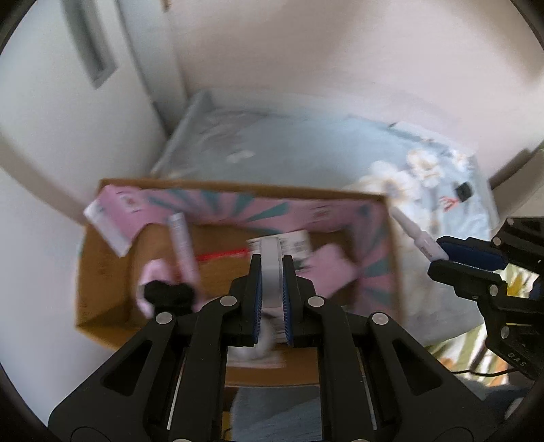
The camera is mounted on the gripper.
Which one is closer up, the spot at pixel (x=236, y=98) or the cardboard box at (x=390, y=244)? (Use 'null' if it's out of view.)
The cardboard box at (x=390, y=244) is in front.
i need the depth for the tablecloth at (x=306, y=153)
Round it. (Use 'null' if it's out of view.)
Somewhere near 35 centimeters.
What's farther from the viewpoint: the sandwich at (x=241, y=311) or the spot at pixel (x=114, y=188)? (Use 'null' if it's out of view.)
null
